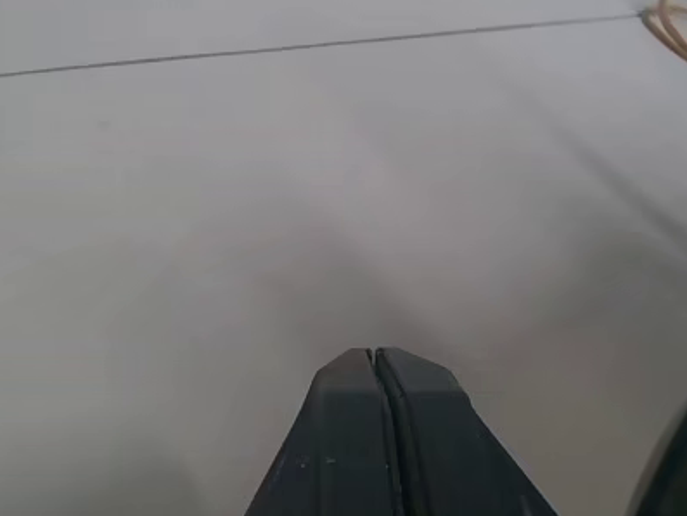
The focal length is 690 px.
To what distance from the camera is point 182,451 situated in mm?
118

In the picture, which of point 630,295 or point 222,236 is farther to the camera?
point 630,295

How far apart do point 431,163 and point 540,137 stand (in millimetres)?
59

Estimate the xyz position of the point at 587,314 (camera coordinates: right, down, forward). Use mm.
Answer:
(66, 15, 186)

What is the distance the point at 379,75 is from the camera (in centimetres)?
24.6

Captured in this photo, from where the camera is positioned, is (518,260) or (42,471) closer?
(42,471)

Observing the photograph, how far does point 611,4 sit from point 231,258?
33.7 cm

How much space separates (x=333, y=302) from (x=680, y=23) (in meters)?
0.37

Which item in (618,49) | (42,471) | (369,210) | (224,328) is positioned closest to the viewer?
(42,471)

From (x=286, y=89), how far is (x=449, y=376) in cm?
15.7

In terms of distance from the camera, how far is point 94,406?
0.12 meters

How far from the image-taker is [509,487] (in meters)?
0.06

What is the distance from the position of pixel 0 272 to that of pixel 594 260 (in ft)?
0.53

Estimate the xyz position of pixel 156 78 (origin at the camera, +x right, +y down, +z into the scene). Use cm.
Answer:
(-5.4, -5.1, 19.9)

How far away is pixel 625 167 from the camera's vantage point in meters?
0.26

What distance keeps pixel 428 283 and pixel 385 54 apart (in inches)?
4.60

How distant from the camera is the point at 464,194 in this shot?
0.21 meters

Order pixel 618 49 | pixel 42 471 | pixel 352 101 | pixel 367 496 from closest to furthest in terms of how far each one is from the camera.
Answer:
pixel 367 496 < pixel 42 471 < pixel 352 101 < pixel 618 49

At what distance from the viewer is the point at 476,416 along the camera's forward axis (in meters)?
0.07

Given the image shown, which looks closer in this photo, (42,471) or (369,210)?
(42,471)

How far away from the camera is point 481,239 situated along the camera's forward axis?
0.643 feet

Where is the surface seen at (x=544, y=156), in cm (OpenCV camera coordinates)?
(6.9, -3.5, 24.4)

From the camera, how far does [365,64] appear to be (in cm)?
24.8
